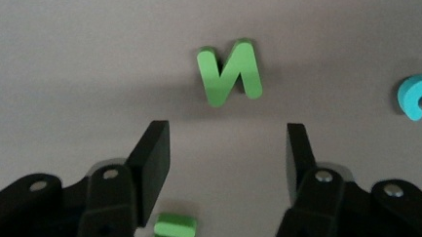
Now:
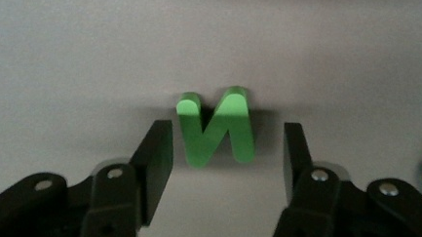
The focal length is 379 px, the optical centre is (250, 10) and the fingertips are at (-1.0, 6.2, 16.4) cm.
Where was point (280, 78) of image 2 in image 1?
[278, 28]
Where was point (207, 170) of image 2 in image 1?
[223, 107]
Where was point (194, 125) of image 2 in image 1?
[212, 70]
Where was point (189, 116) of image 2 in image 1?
[208, 64]
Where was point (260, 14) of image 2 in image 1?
out of view
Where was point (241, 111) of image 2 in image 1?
[249, 58]
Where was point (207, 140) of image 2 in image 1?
[223, 82]
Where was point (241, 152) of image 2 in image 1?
[251, 90]
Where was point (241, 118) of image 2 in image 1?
[250, 63]
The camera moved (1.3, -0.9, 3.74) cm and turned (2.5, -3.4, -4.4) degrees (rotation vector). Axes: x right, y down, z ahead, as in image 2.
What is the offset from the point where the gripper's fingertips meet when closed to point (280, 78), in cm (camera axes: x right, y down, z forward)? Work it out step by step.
In image 1: (278, 28)
Lens distortion: small
Corrected for the turn = (278, 28) rotated by (-2.5, 3.4, 4.4) degrees = (299, 48)
Disparity in y = 48 - 78 = -30 px
Pixels from centre = 48 - 10 = 38 px
Depth = (focal length * move down - pixels from centre * move ahead) / disparity = (379 * (-0.9) - 38 * 3.74) / (-30) = (-341.1 - 142.12) / (-30) = -483.22 / (-30) = 16.1 cm
Right of the camera = (x - centre x) * depth / focal length = (280 - 250) * 16.1 / 379 = 1.3 cm
Down from the camera = (y - centre y) * depth / focal length = (78 - 10) * 16.1 / 379 = 2.9 cm
Offset = (right, down, depth) - fingertips = (1.3, 2.9, 16.1) - (-1.0, 6.2, 16.4) = (2.3, -3.3, -0.3) cm
Between the fingers? no
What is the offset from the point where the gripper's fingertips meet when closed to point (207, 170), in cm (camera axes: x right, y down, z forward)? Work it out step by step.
In image 1: (223, 107)
Lens distortion: small
Corrected for the turn = (223, 107) rotated by (-2.5, 3.4, 4.4) degrees = (237, 123)
Disparity in y = 123 - 170 = -47 px
Pixels from centre = 123 - 10 = 113 px
Depth = (focal length * move down - pixels from centre * move ahead) / disparity = (379 * (-0.9) - 113 * 3.74) / (-47) = (-341.1 - 422.62) / (-47) = -763.72 / (-47) = 16.2 cm
Right of the camera = (x - centre x) * depth / focal length = (207 - 250) * 16.2 / 379 = -1.8 cm
Down from the camera = (y - centre y) * depth / focal length = (170 - 10) * 16.2 / 379 = 6.8 cm
Offset = (right, down, depth) - fingertips = (-1.8, 6.8, 16.2) - (-1.0, 6.2, 16.4) = (-0.8, 0.6, -0.2) cm
Between the fingers? yes
